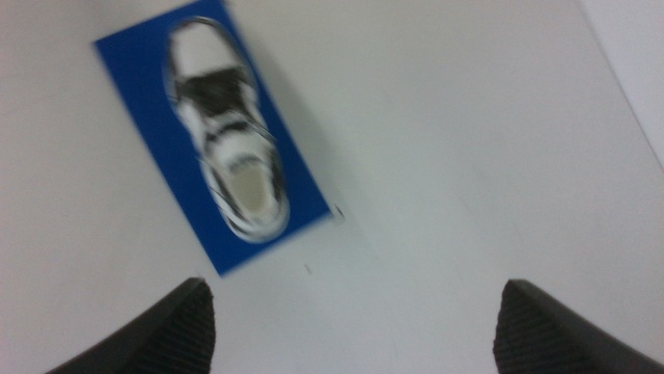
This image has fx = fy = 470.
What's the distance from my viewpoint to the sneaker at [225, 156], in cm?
Roughly 30.0 centimetres.
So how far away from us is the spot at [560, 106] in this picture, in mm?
Maybe 436 millimetres.
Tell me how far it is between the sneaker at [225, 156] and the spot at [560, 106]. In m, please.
I get 0.315 metres.
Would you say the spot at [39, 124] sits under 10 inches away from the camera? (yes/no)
no
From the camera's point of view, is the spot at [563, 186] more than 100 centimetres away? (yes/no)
no
